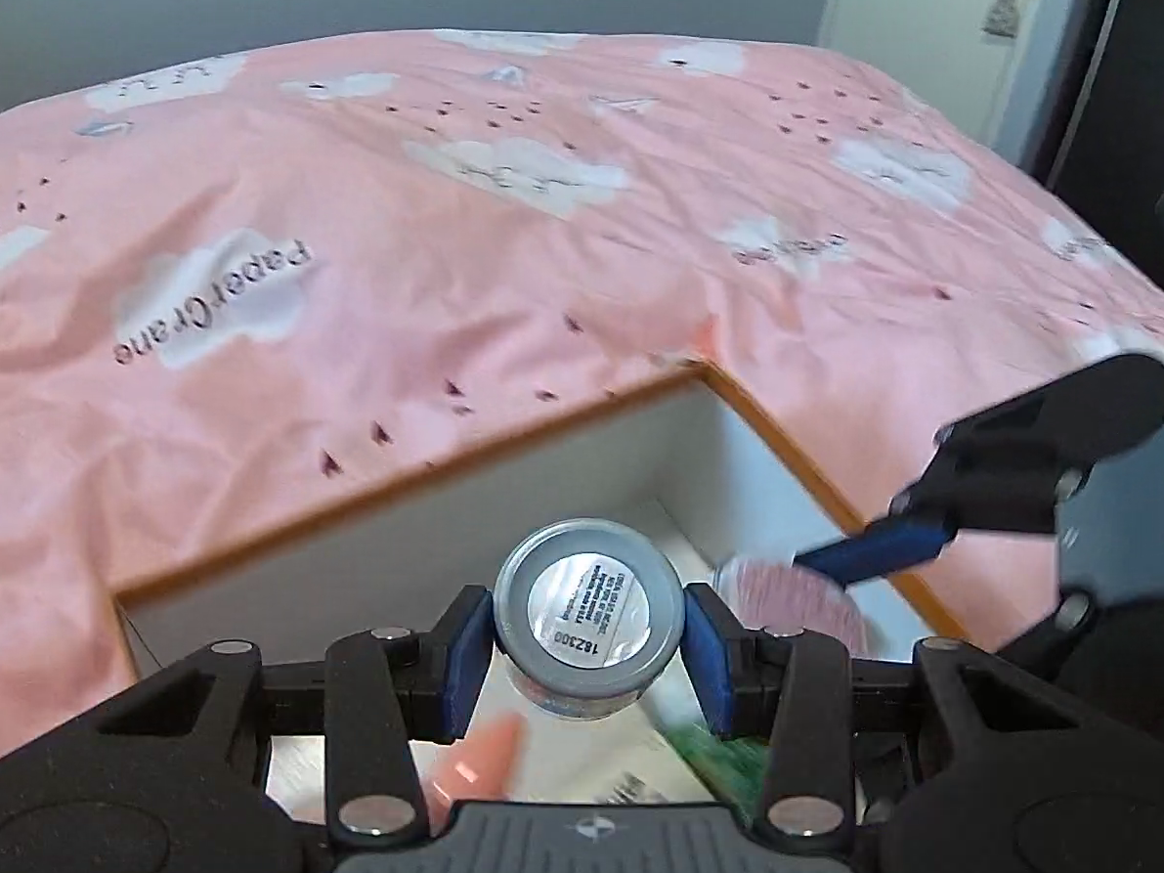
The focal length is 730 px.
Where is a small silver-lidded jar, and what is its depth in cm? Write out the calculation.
Pixel: (587, 598)
Edges: (559, 523), (622, 706)
Span in the image = sqrt((622 - 559)**2 + (706 - 523)**2) = 194 px
True span ~ 4.0 cm
Depth = focal length * true span / span in the image = 730 * 4.0 / 194 = 15.1 cm
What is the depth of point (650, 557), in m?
0.15
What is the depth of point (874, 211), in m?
0.80
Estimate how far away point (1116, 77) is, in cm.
153.0
